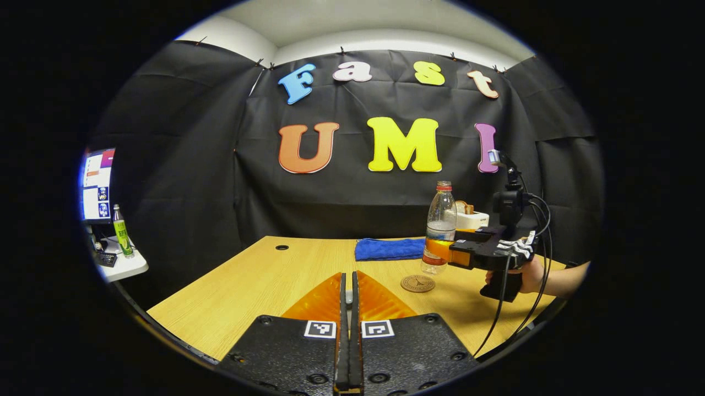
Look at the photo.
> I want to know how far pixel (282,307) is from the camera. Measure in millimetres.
Estimated at 262 millimetres.
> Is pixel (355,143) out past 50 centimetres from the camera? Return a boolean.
True
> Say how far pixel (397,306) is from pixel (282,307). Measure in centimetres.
About 29.1 centimetres, straight-line.
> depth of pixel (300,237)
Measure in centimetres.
75.2 centimetres, roughly.
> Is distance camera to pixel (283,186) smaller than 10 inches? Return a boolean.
False
